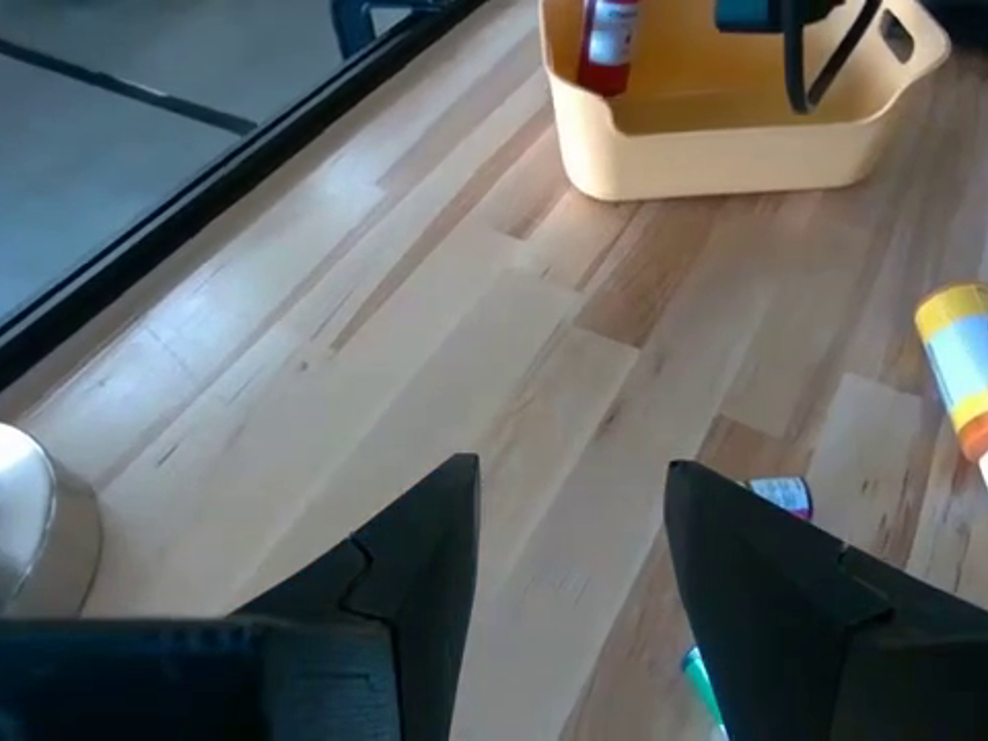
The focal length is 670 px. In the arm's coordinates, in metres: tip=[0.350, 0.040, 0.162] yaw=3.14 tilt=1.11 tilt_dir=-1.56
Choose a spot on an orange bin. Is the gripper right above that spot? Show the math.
Orange bin: at (719, 153)
Going straight down, the gripper lands: below the picture
Error right in the picture ~ 0.092 m
Error up in the picture ~ 0.269 m
Picture right, in the arm's axes = (cos(yaw), sin(yaw)) = (cos(3.14), sin(3.14)) = (-1.000, 0.002)
Picture up, in the arm's axes = (-sin(yaw), cos(yaw)) = (-0.002, -1.000)
Move = error right * picture right + error up * picture up = 0.092 * (-1.000, 0.002) + 0.269 * (-0.002, -1.000) = (-0.093, -0.269) m
New position = tip + move = (0.350, 0.040) + (-0.093, -0.269) = (0.257, -0.229) m
Distance to move = sqrt((-0.093)**2 + (-0.269)**2) = 0.285 m
Lined up (within 0.02 m)? 0.285 >= 0.02, so no
